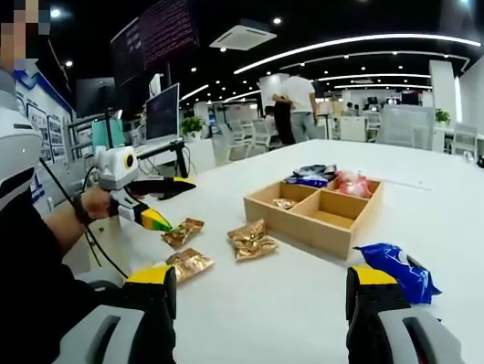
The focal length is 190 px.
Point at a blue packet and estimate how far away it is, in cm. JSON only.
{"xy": [397, 264], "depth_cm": 15.6}
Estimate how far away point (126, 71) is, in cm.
68.9
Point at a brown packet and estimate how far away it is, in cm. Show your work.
Location: (251, 241)
Endpoints: (235, 248), (267, 235)
Size in pixels = sqrt((267 - 235)**2 + (248 - 235)**2) = 35 px
Real size ~ 5.2 cm
Distance = focal length * real size / size in pixels = 190 * 5.2 / 35 = 28.2 cm
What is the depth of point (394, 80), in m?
4.48
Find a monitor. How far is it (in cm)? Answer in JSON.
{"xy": [163, 109], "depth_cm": 76.6}
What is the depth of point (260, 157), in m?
0.88
